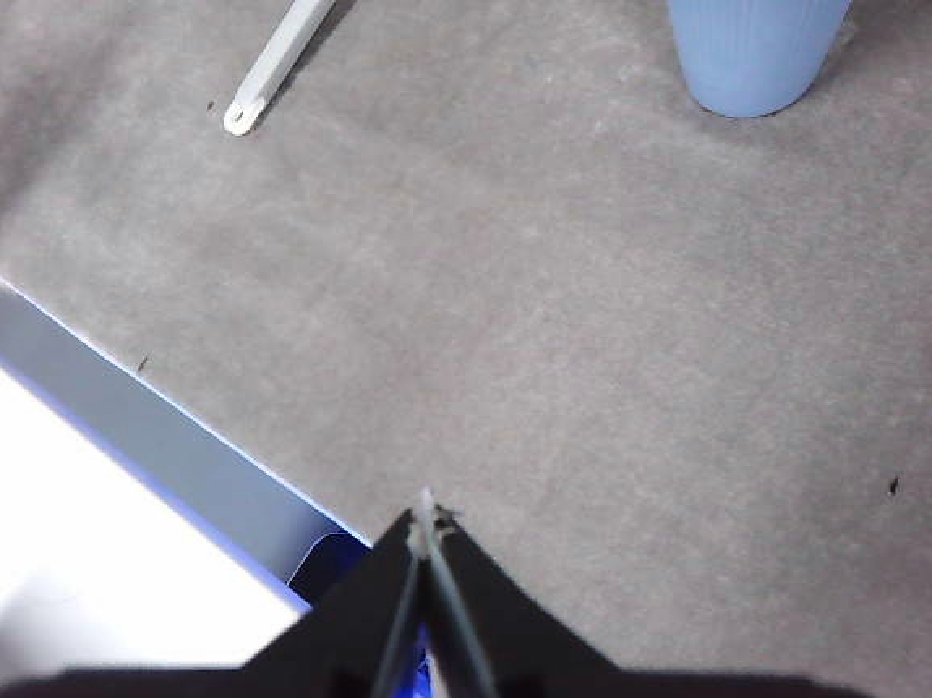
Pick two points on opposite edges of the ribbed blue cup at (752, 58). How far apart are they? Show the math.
True size ≈ 5.6 cm
Opposite edges: (679, 58), (824, 58)
Size in pixels = 824 − 679 = 145 px
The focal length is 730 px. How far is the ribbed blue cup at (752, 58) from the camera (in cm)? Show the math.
Distance from the camera = focal length × true size ÷ size in pixels = 730 × 5.6 ÷ 145 = 28.2 cm
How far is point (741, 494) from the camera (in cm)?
28.5
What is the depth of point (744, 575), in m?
0.278
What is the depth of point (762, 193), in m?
0.313
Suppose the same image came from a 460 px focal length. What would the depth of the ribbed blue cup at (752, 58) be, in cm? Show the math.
Distance from the camera = focal length × true size ÷ size in pixels = 460 × 5.6 ÷ 145 = 17.8 cm
